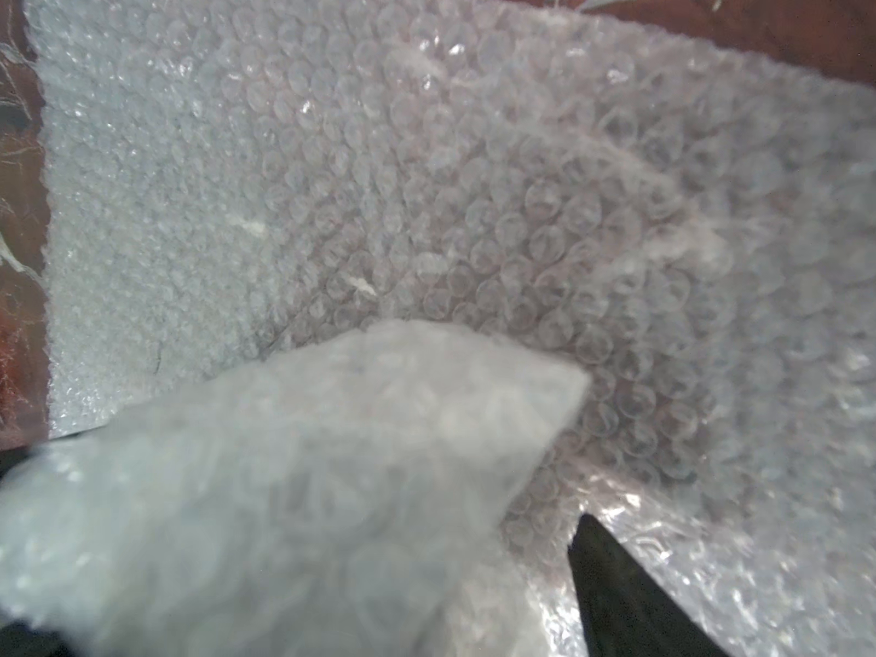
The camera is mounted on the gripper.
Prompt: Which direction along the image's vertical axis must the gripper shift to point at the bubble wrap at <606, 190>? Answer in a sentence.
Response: In this camera frame, the fingers aim at the bubble wrap at <606, 190> once they move up.

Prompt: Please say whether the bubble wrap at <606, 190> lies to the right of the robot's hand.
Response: Yes

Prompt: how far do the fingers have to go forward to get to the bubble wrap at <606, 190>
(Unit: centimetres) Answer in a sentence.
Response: Looking down the gripper's axis, the fingertips are behind the bubble wrap at <606, 190> by 4.0 cm.

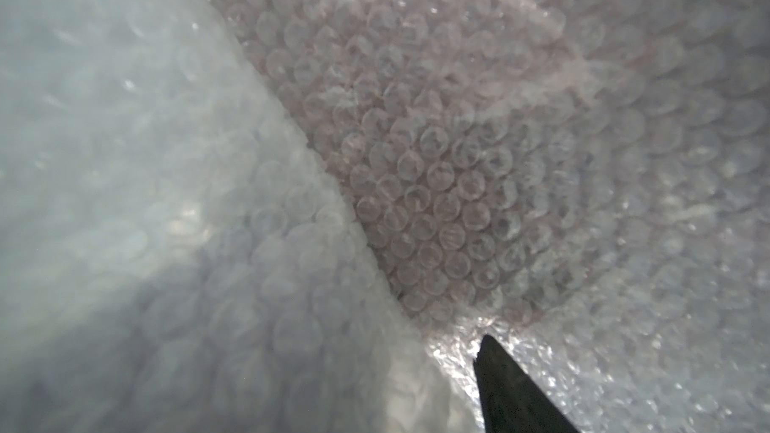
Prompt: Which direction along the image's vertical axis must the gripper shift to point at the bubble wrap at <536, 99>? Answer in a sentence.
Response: In this camera frame, the fingers aim at the bubble wrap at <536, 99> once they move up.

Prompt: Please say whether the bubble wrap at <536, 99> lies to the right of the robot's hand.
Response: Yes

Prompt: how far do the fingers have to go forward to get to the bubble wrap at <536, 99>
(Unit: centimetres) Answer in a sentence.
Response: Looking down the gripper's axis, the fingertips are behind the bubble wrap at <536, 99> by 2.7 cm.

